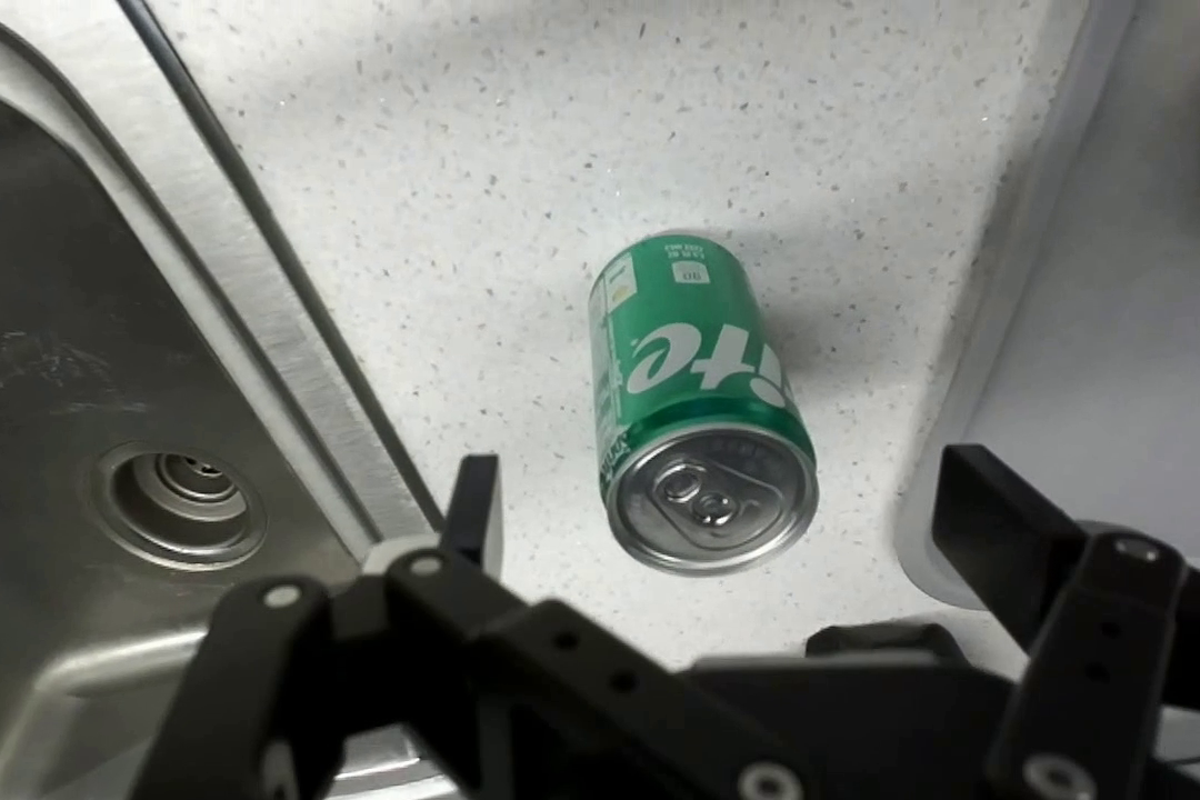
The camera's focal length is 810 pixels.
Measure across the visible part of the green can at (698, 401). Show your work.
Real size ≈ 5.2 cm
Opposite edges: (597, 432), (785, 376)
Size in the image = √((785 − 597)² + (432 − 376)²) = 196 px
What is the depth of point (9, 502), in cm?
52.4
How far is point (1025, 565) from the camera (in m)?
0.129
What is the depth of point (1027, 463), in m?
0.336
